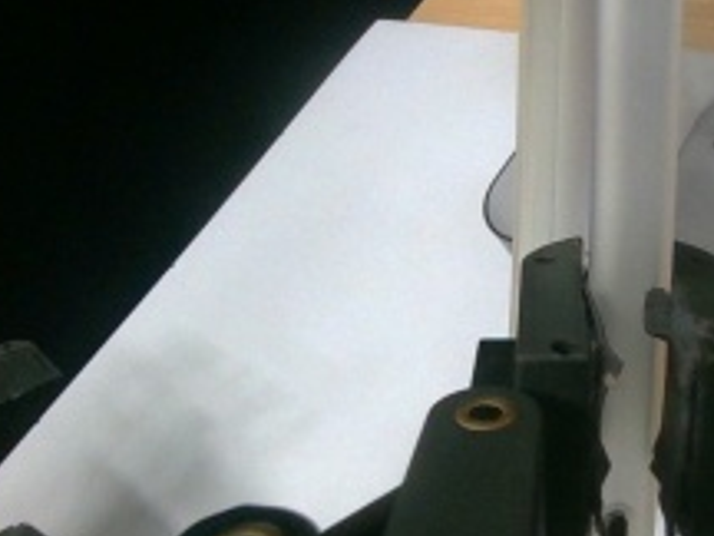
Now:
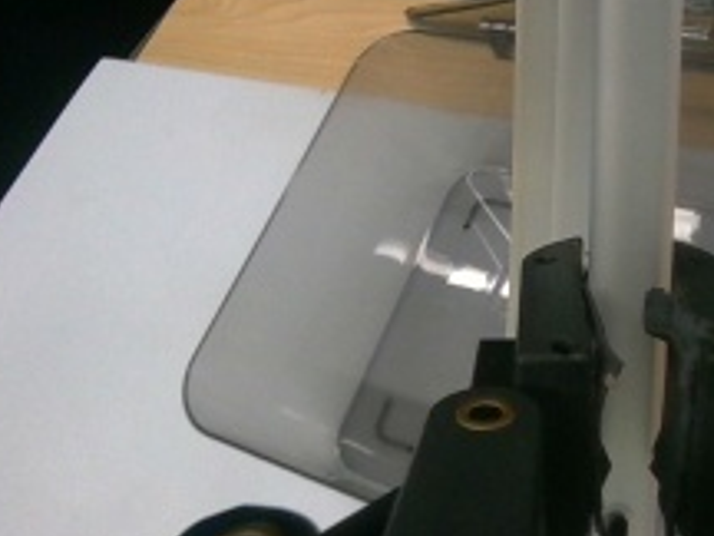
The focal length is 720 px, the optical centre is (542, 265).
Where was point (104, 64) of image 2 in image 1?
[378, 24]
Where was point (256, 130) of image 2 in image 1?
[512, 71]
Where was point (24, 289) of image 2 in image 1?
[299, 195]
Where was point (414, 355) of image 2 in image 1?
hidden
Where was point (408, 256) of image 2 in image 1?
hidden
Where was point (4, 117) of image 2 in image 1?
[262, 106]
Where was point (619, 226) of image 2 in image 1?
moved
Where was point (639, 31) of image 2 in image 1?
moved
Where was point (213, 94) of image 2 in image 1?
[474, 44]
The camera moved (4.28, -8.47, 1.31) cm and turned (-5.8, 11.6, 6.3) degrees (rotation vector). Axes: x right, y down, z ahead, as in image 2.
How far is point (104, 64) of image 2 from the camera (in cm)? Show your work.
Match in image 1: (378, 24)
Lens distortion: small
With the camera's turn undone = (378, 24) rotated by (5.8, -11.6, -6.3) degrees = (171, -52)
Parallax in y = -52 − 64 = -116 px
Pixels from centre = -52 − 265 = -317 px
Depth = (focal length × move down − pixels from centre × move ahead) / parallax = (720 × (-8.47) − (-317) × 1.31) / (-116) = (-6098.4 − (-415.27)) / (-116) = -5683.13 / (-116) = 49.0 cm
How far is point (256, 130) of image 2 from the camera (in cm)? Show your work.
Match in image 1: (512, 71)
Lens distortion: small
With the camera's turn undone = (512, 71) rotated by (5.8, -11.6, -6.3) degrees = (332, -5)
Parallax in y = -5 − 130 = -135 px
Pixels from centre = -5 − 265 = -270 px
Depth = (focal length × move down − pixels from centre × move ahead) / parallax = (720 × (-8.47) − (-270) × 1.31) / (-135) = (-6098.4 − (-353.7)) / (-135) = -5744.7 / (-135) = 42.6 cm
